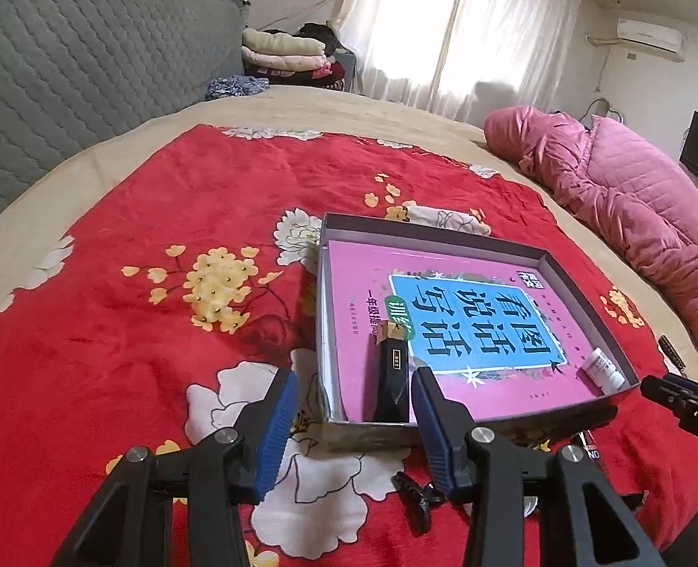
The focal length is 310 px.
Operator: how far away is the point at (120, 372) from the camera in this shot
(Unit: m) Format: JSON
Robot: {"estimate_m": 0.155}
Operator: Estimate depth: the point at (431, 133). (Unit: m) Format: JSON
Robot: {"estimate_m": 1.018}
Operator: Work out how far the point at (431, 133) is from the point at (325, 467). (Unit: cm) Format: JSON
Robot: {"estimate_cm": 113.0}
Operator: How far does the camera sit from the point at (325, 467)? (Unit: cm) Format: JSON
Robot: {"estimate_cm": 14.6}
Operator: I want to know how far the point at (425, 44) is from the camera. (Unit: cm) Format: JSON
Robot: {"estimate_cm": 204.3}
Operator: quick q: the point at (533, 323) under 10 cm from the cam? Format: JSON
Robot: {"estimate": false}
